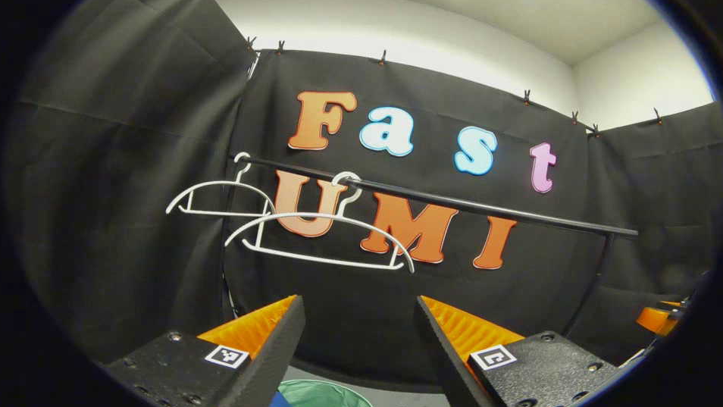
the point at [374, 107] distance to camera	95.5 centimetres
the point at [219, 109] depth	97.4 centimetres
the point at [211, 73] camera distance	83.6 centimetres
camera range to the point at [188, 144]	84.4 centimetres
viewer distance to the point at [363, 57]	96.5 centimetres
3D dist the point at [432, 211] to the point at [374, 107]	54.5 centimetres
camera depth of the point at [432, 211]	88.2 centimetres
the point at [429, 14] depth value	90.8 centimetres
